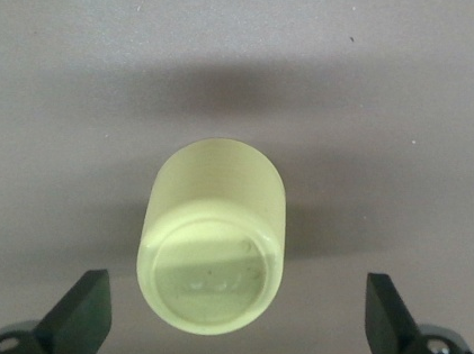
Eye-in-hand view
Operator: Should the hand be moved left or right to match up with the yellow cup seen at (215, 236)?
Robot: Left.
